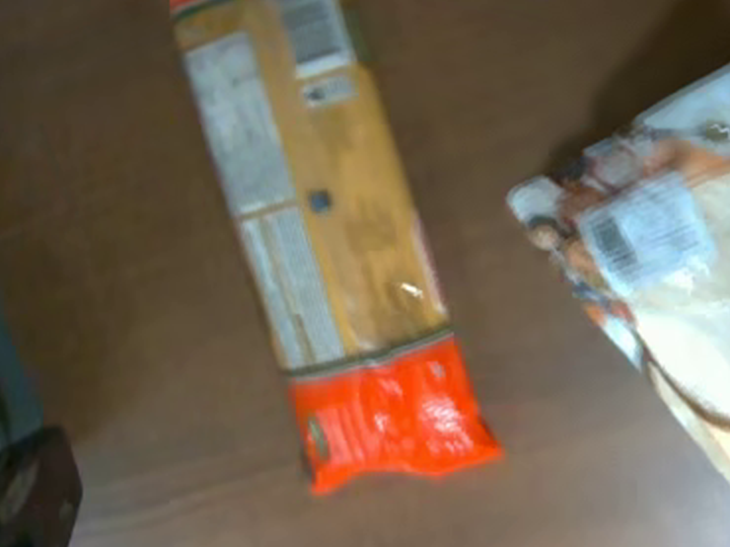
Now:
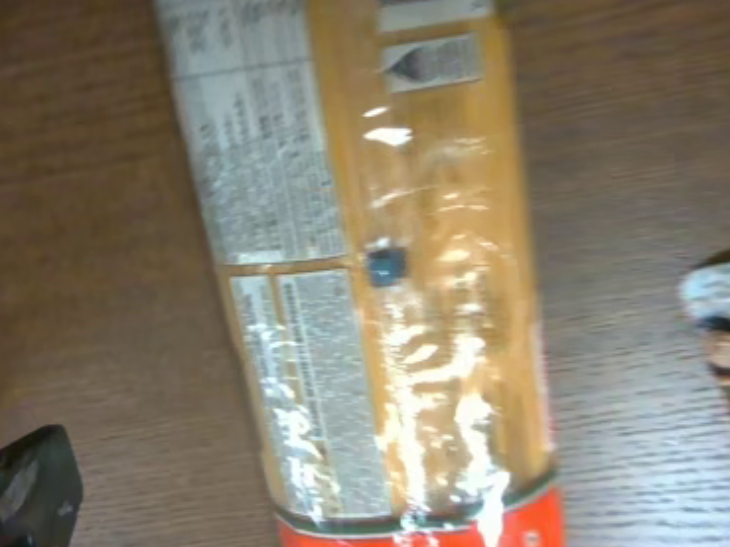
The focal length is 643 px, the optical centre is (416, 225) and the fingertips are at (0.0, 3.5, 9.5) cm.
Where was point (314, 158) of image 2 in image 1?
[274, 149]
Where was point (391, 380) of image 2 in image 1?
[332, 268]
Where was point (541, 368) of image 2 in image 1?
[423, 256]
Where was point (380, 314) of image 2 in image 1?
[320, 229]
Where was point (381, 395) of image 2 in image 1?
[328, 278]
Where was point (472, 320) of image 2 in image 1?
[372, 228]
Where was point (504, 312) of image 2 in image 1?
[390, 223]
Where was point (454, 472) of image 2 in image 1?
[379, 324]
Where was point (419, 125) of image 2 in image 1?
[325, 123]
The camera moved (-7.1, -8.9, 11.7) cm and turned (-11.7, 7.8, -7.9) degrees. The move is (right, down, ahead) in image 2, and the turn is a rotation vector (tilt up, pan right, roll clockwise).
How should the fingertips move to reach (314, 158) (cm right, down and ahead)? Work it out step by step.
In image 1: (274, 149)
Lens distortion: small
Corrected for the turn = (274, 149) rotated by (11.7, -7.8, 7.9) degrees = (191, -23)
Shift in y = -23 - 158 = -181 px
Pixels from centre = -23 - 225 = -248 px
Depth = (focal length · move down - pixels from centre · move ahead) / shift = (643 · (-8.9) - (-248) · 11.7) / (-181) = (-5722.7 - (-2901.6)) / (-181) = -2821.1 / (-181) = 15.6 cm
Right of the camera = (x - centre x) · depth / focal length = (314 - 416) · 15.6 / 643 = -2.5 cm
Down from the camera = (y - centre y) · depth / focal length = (158 - 225) · 15.6 / 643 = -1.6 cm
Offset = (right, down, depth) - fingertips = (-2.5, -1.6, 15.6) - (0.0, 3.5, 9.5) = (-2.5, -5.1, 6.1) cm
Is that point where the fingertips would close? no
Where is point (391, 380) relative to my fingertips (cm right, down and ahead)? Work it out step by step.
In image 1: (332, 268)
Lens distortion: small
Corrected for the turn = (332, 268) rotated by (11.7, -7.8, 7.9) degrees = (243, 117)
Shift in y = 117 - 380 = -263 px
Pixels from centre = 117 - 225 = -108 px
Depth = (focal length · move down - pixels from centre · move ahead) / shift = (643 · (-8.9) - (-108) · 11.7) / (-263) = (-5722.7 - (-1263.6)) / (-263) = -4459.1 / (-263) = 17.0 cm
Right of the camera = (x - centre x) · depth / focal length = (391 - 416) · 17.0 / 643 = -0.7 cm
Down from the camera = (y - centre y) · depth / focal length = (380 - 225) · 17.0 / 643 = 4.1 cm
Offset = (right, down, depth) - fingertips = (-0.7, 4.1, 17.0) - (0.0, 3.5, 9.5) = (-0.7, 0.6, 7.5) cm
Is that point where the fingertips would close? no
